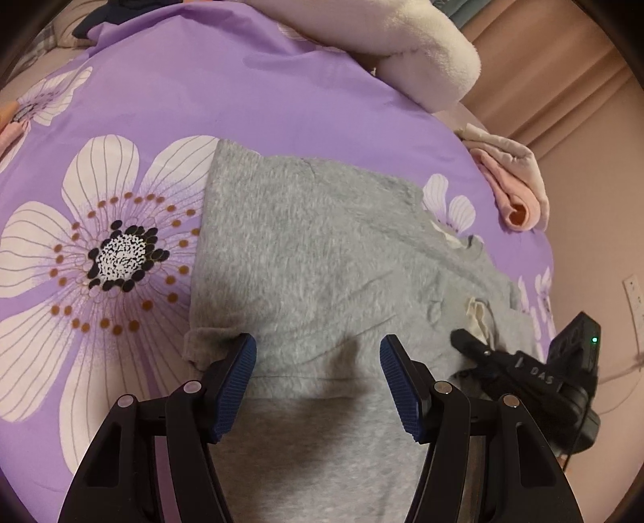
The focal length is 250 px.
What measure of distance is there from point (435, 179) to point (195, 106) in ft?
1.071

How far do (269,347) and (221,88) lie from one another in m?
0.262

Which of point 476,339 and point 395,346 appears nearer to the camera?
point 395,346

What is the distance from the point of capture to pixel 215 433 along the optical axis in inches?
2.40

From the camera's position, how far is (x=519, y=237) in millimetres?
430

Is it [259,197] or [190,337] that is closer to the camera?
[190,337]

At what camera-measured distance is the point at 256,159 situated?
0.155 metres

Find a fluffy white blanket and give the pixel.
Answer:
[402,36]

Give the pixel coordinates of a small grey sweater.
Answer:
(314,257)

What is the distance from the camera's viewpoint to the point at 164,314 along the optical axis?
0.363 ft

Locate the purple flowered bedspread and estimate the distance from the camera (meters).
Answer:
(250,93), 0.213 meters

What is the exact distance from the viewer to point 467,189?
14.13 inches

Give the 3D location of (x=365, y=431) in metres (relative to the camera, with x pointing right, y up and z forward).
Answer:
(0.027, -0.095, 0.129)

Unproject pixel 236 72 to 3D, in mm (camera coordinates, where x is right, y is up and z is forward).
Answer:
(-101, 242, 207)

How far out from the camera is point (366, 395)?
14.2cm

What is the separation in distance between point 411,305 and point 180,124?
0.251 m

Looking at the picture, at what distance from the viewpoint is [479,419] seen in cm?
6.0

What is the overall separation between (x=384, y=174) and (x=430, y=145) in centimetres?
16.1

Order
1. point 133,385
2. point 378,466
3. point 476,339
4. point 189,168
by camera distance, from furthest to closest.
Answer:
point 476,339
point 189,168
point 378,466
point 133,385

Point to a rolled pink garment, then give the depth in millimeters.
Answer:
(514, 188), 366 millimeters

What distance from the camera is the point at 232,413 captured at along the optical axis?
0.078 metres
